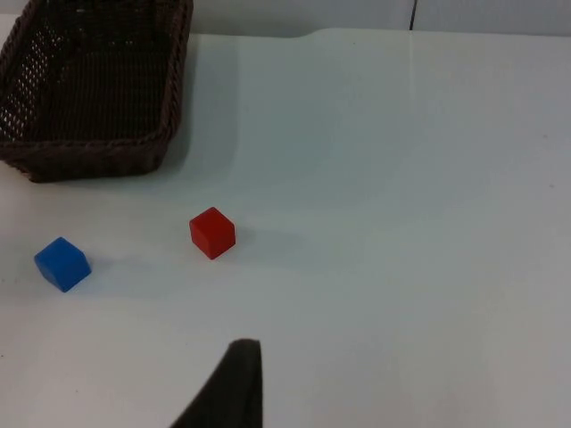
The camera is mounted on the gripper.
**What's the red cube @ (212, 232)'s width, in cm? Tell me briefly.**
To grasp the red cube @ (212, 232), the gripper must open about 4.2 centimetres.

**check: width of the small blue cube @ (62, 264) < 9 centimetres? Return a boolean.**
true

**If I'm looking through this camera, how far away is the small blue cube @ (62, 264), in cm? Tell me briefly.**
From the viewpoint of this photo, the small blue cube @ (62, 264) is 45.7 centimetres away.

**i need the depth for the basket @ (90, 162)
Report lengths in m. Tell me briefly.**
From the lens, the basket @ (90, 162) is about 0.524 metres away.

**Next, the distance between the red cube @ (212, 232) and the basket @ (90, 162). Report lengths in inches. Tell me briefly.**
As the crow flies, the red cube @ (212, 232) to the basket @ (90, 162) is 5.8 inches.

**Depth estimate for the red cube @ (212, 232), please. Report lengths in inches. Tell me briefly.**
The red cube @ (212, 232) is at a depth of 18.8 inches.

